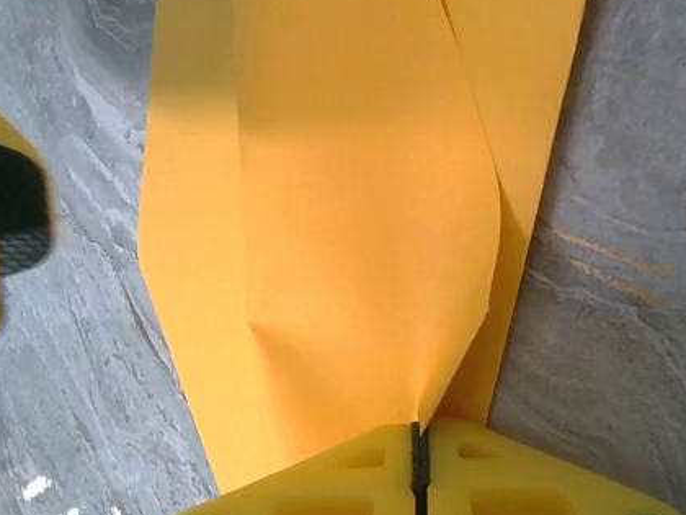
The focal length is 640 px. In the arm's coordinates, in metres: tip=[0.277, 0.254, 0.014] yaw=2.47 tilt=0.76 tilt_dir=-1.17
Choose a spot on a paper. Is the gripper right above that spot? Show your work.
Paper: at (334, 146)
Spot straight below the gripper: (437, 444)
Error right in the image ~ -0.014 m
Error up in the image ~ 0.045 m
Image right, in the arm's axes = (cos(yaw), sin(yaw)) = (cos(2.47), sin(2.47)) = (-0.783, 0.622)
Image up, in the arm's axes = (-sin(yaw), cos(yaw)) = (-0.622, -0.783)
Move = error right * image right + error up * image up = -0.014 * (-0.783, 0.622) + 0.045 * (-0.622, -0.783) = (-0.017, -0.044) m
Goal = tip + move = (0.277, 0.254) + (-0.017, -0.044) = (0.260, 0.210) m
Distance to move = sqrt((-0.017)**2 + (-0.044)**2) = 0.047 m
Lined up (within 0.02 m)? 0.047 >= 0.02, so no
